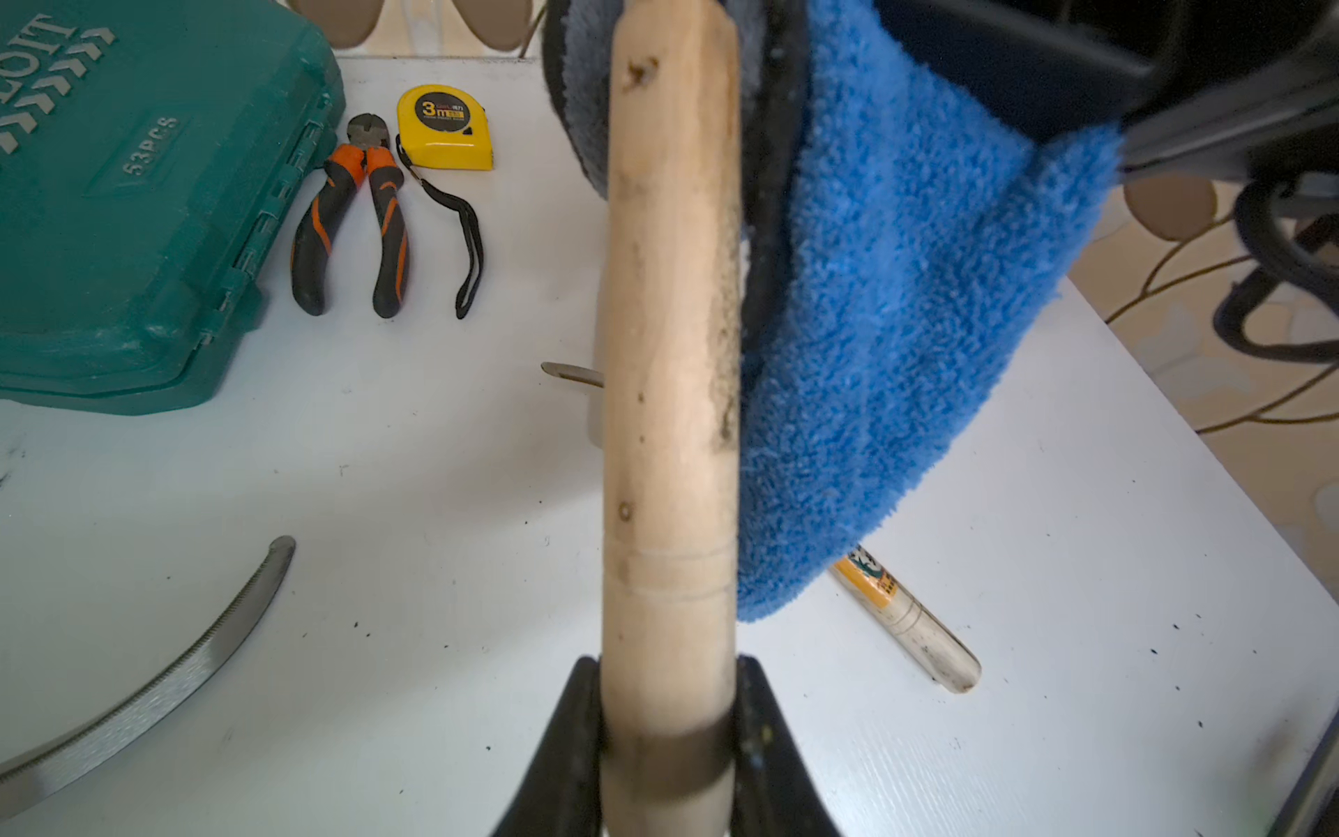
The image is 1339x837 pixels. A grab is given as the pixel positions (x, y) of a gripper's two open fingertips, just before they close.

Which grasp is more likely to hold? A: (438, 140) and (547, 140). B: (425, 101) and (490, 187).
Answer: B

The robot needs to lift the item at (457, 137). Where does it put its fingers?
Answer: [[382, 143], [501, 144]]

